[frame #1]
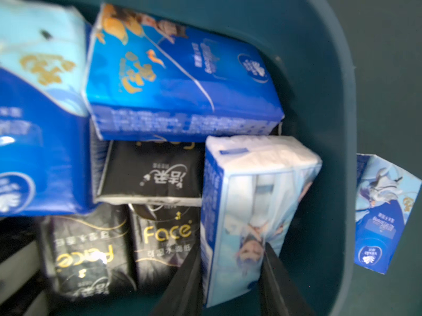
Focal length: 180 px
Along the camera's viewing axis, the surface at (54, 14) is 71 mm out.
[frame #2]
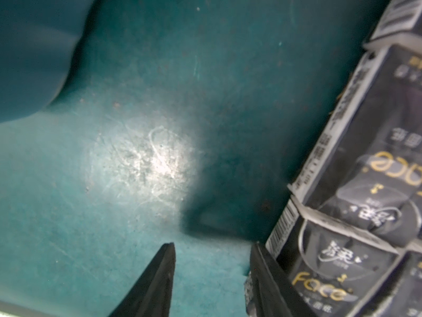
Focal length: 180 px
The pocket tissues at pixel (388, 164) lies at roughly 69 mm from the camera.
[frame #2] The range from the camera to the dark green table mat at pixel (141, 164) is 100 mm.
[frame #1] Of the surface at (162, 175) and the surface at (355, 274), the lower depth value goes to the surface at (162, 175).
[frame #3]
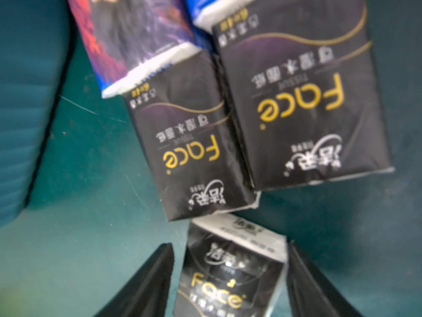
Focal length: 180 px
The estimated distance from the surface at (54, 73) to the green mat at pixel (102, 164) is 59 mm.
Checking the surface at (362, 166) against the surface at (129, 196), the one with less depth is the surface at (362, 166).
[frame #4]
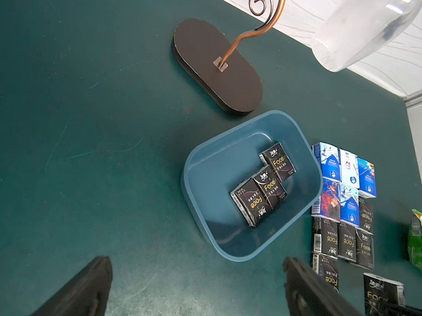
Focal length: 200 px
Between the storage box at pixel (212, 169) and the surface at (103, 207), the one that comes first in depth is the surface at (103, 207).
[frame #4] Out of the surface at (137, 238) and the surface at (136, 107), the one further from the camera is the surface at (136, 107).
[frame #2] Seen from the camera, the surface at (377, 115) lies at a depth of 66 mm.
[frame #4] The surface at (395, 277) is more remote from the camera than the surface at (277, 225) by 133 mm.
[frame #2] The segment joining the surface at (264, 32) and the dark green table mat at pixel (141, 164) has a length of 87 mm.
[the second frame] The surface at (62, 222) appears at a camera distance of 114 mm.
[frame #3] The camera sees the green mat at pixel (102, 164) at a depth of 134 mm.
